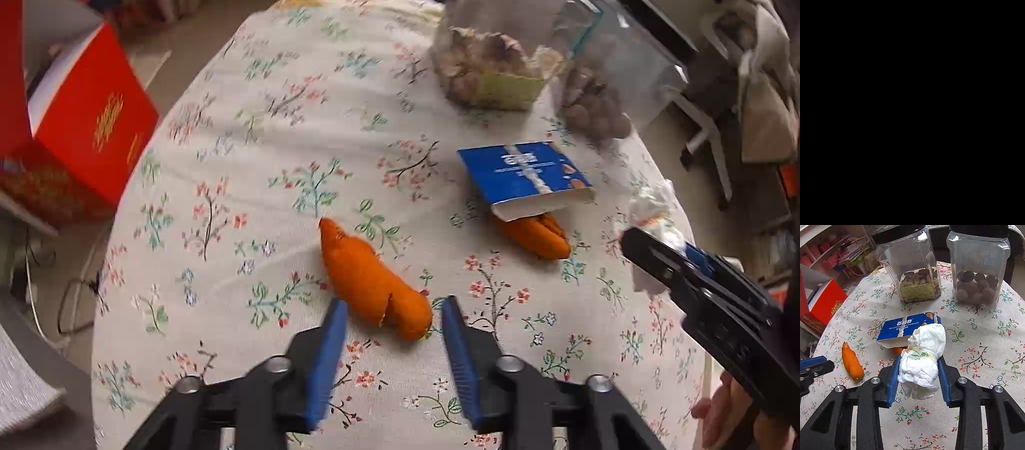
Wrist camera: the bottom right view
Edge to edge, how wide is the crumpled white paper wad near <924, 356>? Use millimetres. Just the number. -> 31
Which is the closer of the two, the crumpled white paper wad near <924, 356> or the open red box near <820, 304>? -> crumpled white paper wad
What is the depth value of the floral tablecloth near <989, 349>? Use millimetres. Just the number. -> 171
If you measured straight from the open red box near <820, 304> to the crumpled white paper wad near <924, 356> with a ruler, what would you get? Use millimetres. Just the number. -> 671
